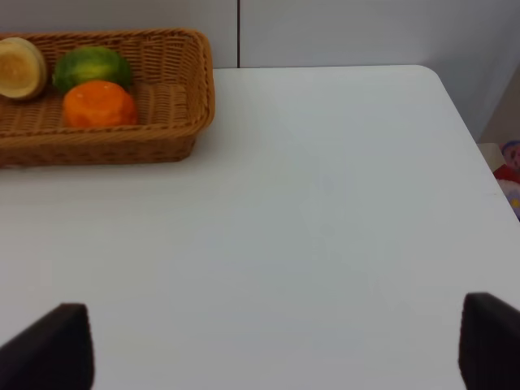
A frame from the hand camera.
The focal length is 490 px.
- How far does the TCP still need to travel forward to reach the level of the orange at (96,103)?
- approx. 15.9 inches
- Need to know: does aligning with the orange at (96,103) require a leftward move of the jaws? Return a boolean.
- true
